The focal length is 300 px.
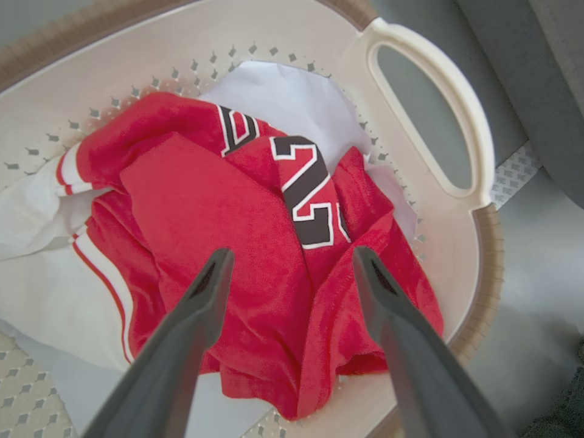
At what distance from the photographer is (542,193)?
15.39 inches

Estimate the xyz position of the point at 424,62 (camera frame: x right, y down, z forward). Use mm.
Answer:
(67, -79, 152)

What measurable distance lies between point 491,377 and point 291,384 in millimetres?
316

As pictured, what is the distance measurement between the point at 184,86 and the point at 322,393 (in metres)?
0.207

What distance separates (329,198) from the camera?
19.9 centimetres

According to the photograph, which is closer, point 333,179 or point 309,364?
point 309,364

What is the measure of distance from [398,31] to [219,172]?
120 mm

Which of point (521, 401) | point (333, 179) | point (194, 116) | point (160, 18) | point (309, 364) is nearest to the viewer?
point (160, 18)

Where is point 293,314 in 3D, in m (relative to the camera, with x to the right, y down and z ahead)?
(0.001, 0.060, 0.182)

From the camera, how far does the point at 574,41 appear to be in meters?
0.244

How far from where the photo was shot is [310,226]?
0.193m

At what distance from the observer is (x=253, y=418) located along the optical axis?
0.204 meters

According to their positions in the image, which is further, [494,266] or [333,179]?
[333,179]

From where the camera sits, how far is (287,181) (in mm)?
185

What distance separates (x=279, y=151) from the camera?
183 mm

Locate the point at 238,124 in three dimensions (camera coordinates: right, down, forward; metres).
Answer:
(-0.035, -0.063, 0.198)

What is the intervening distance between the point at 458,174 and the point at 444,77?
0.795 feet

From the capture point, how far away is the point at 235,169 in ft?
0.588

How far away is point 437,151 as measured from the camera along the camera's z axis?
35.2cm

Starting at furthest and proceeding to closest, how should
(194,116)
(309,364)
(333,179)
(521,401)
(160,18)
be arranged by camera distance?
(521,401), (333,179), (194,116), (309,364), (160,18)

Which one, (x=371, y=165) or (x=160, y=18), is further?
(x=371, y=165)

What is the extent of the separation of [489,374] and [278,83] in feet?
1.336

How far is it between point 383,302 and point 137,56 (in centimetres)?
16.4
